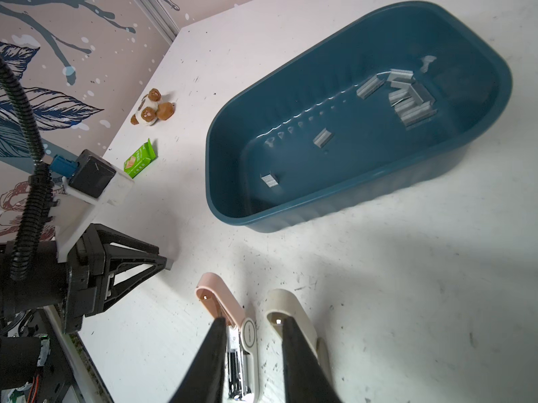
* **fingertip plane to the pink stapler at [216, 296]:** 72 mm
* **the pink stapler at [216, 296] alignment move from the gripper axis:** left 29 mm and down 65 mm
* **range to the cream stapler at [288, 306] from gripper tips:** 63 mm
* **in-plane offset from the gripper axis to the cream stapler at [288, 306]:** right 25 mm and down 40 mm
